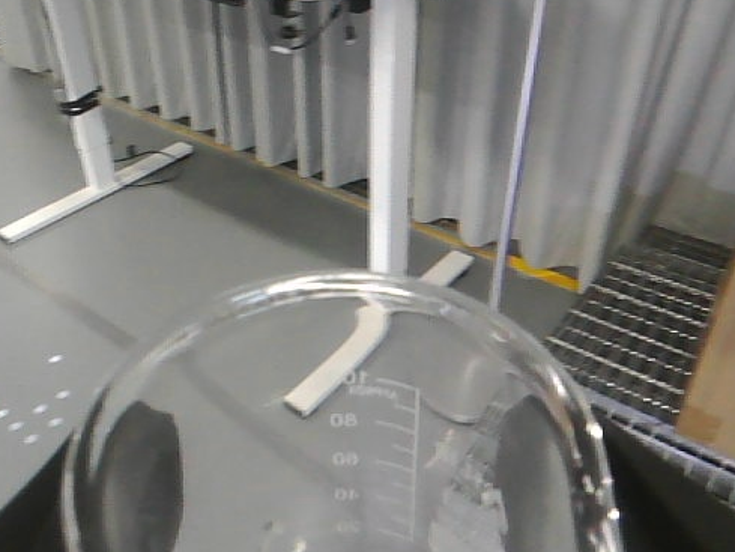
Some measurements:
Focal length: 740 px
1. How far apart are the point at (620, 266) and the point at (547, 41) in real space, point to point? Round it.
Approx. 0.5 metres
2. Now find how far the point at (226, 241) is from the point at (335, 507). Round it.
Approx. 1.9 metres
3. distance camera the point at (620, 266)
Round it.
Approx. 1.6 metres
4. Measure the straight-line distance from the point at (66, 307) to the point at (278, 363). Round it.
Approx. 1.7 metres
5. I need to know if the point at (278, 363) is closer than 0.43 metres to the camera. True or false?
True
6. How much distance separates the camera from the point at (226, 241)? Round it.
Approx. 2.0 metres
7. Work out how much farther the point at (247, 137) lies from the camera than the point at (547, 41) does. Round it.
Approx. 0.7 metres
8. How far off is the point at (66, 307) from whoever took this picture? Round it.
Approx. 1.8 metres
